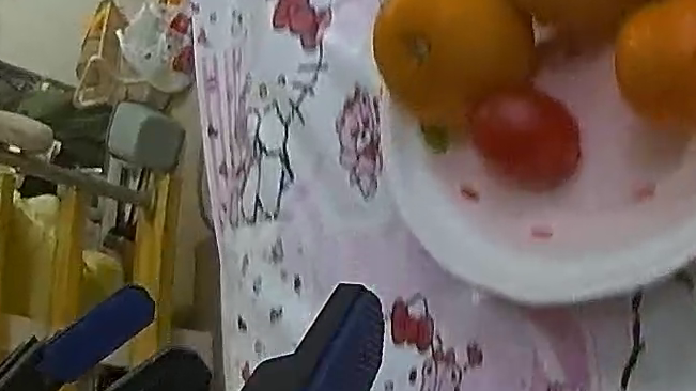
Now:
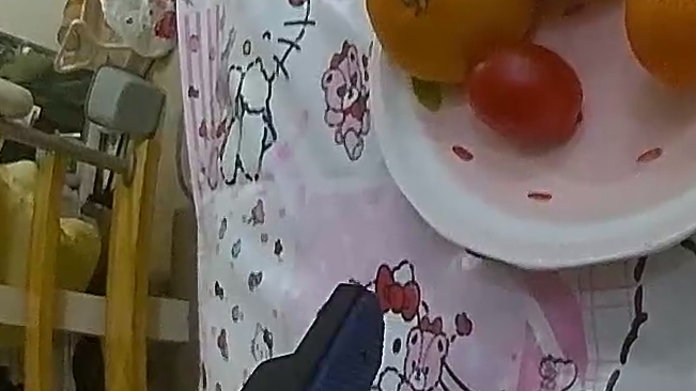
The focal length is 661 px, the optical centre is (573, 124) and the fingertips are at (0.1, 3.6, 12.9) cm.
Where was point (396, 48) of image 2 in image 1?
[403, 95]
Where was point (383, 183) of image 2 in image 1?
[395, 222]
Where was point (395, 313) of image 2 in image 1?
[409, 344]
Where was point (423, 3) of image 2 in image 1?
[427, 54]
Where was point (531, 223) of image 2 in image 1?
[534, 259]
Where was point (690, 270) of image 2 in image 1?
[683, 302]
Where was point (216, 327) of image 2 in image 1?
[240, 359]
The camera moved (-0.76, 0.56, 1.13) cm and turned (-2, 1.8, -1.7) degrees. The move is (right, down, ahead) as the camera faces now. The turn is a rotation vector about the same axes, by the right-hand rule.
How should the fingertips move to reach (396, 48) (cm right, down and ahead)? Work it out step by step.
Same point in image 1: (403, 95)
Lens distortion: too large to triangulate
Depth: about 22.2 cm
Right of the camera: about -6.1 cm
Down from the camera: about -2.6 cm
From the fingertips = (right, down, depth) - fingertips = (-6.1, -2.6, 22.2) - (0.1, 3.6, 12.9) = (-6.2, -6.2, 9.3) cm
Is that point where the fingertips would close? no
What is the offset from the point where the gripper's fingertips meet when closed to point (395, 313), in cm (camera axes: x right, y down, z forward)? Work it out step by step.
Same point in image 1: (409, 344)
Lens distortion: significant, but it mostly cancels in the depth
With the camera's turn undone = (409, 344) rotated by (2, -1.8, 1.7) degrees = (383, 315)
Disparity in x = 383 - 395 = -12 px
Pixels from centre = 383 - 573 = -190 px
Depth = (focal length * move right - pixels from centre * move ahead) / disparity = (661 * (-0.76) - (-190) * 1.13) / (-12) = (-502.36 - (-214.7)) / (-12) = -287.66 / (-12) = 24.0 cm
Right of the camera: about -6.8 cm
Down from the camera: about 7.3 cm
From the fingertips = (right, down, depth) - fingertips = (-6.8, 7.3, 24.0) - (0.1, 3.6, 12.9) = (-6.9, 3.7, 11.1) cm
Is that point where the fingertips would close? no
